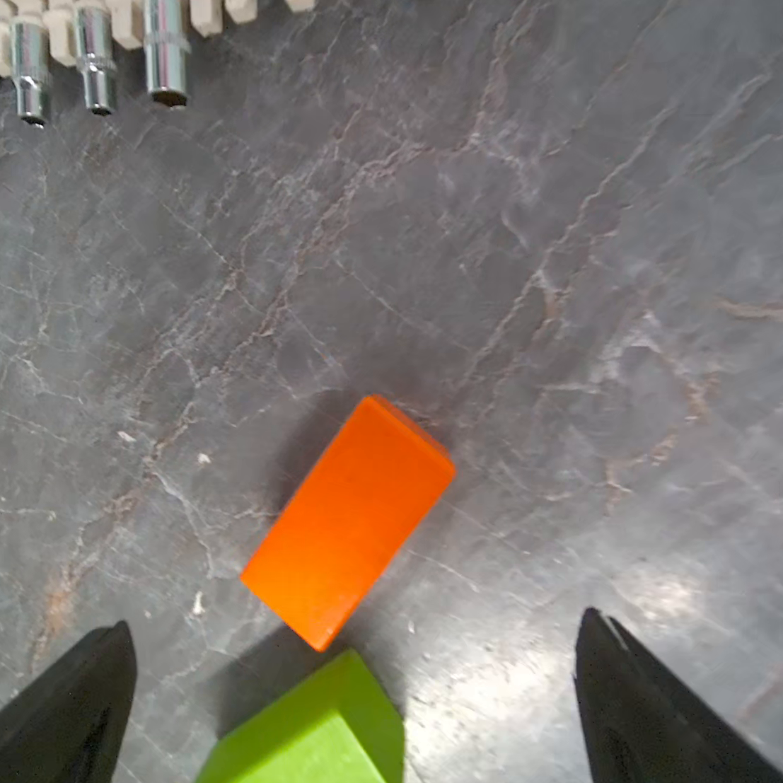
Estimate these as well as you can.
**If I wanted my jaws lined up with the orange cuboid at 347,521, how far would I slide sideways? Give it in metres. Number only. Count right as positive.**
-0.003

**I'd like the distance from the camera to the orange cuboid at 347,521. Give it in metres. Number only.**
0.129

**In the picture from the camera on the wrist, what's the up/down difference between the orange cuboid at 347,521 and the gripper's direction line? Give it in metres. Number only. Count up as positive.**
0.002

